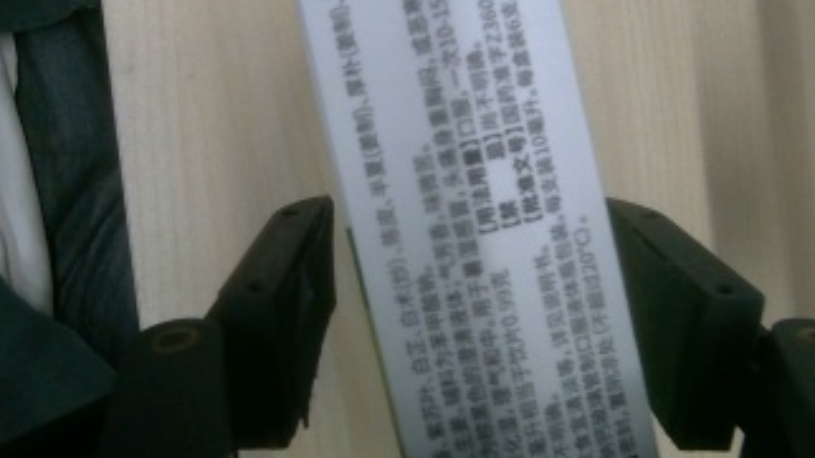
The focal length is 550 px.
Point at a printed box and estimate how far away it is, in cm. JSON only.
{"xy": [472, 201], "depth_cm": 5.8}
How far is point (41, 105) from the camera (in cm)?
23.2
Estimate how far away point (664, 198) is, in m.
0.156
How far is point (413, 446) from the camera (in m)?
0.059
